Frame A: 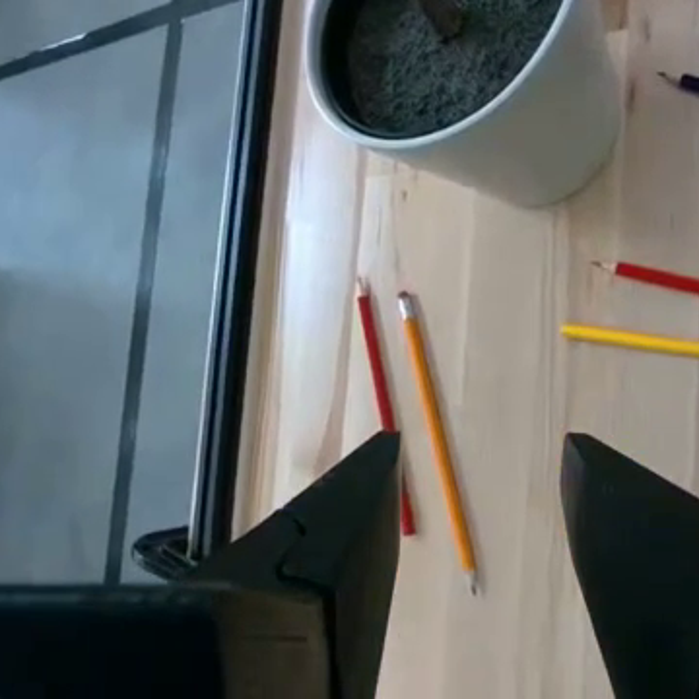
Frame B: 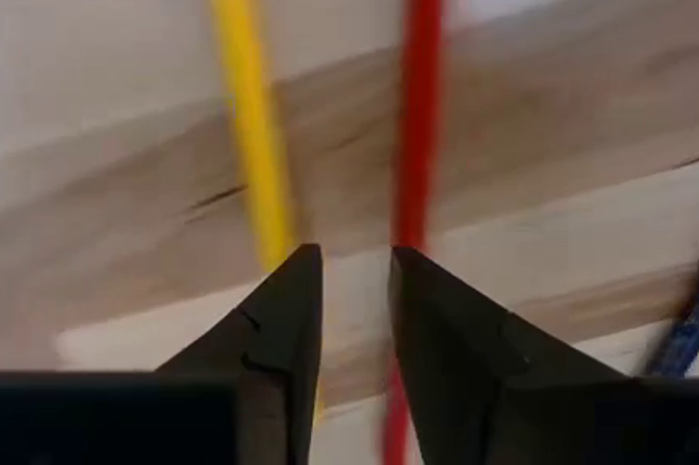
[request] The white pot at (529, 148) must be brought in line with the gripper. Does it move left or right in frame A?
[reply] left
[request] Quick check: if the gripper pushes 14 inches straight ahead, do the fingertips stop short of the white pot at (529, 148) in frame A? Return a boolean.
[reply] false
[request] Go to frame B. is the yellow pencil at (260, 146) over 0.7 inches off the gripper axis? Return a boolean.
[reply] true
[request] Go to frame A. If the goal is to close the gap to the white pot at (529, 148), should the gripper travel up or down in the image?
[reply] up
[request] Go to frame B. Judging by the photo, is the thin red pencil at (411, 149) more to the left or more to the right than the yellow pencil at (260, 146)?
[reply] right
